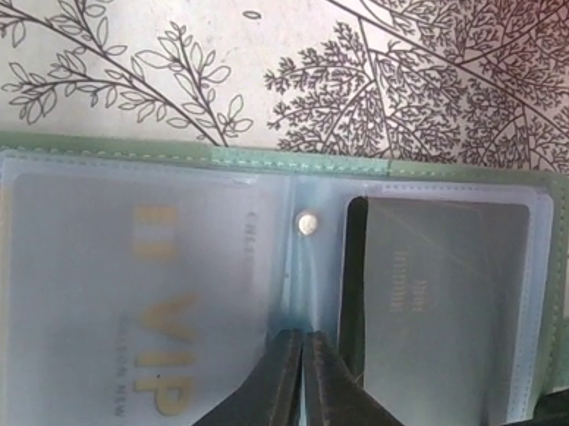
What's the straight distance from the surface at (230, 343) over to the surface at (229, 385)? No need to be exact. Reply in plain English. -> The estimated distance from the surface at (229, 385) to the surface at (230, 343) is 0.01 m.
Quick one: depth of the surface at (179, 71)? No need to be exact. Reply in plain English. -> The surface at (179, 71) appears at a camera distance of 0.14 m.
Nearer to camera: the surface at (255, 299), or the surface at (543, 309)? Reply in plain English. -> Out of the surface at (255, 299) and the surface at (543, 309), closest to the camera is the surface at (255, 299).
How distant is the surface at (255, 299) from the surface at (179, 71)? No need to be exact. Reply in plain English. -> The distance separating the surface at (179, 71) and the surface at (255, 299) is roughly 0.05 m.
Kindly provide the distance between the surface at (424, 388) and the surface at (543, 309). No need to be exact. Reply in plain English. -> The actual distance between the surface at (424, 388) and the surface at (543, 309) is close to 0.04 m.
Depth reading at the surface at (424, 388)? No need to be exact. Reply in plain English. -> The surface at (424, 388) appears at a camera distance of 0.16 m.
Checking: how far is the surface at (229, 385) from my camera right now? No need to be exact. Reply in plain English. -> The distance between the camera and the surface at (229, 385) comes out to 0.14 m.
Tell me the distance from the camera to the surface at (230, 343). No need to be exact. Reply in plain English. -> From the look of it, the surface at (230, 343) is 0.14 m from the camera.
